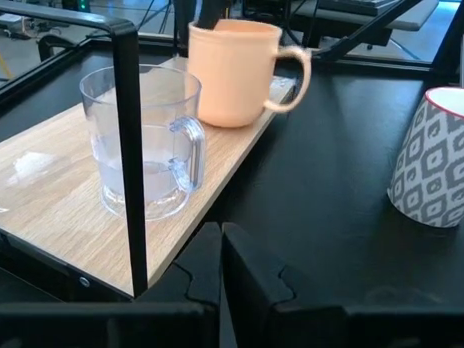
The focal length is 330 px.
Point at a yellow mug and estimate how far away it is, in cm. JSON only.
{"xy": [234, 51], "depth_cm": 26.5}
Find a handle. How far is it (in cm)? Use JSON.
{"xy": [187, 170], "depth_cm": 18.4}
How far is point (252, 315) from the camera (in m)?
0.070
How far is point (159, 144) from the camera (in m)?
0.180
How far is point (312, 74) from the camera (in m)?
0.626
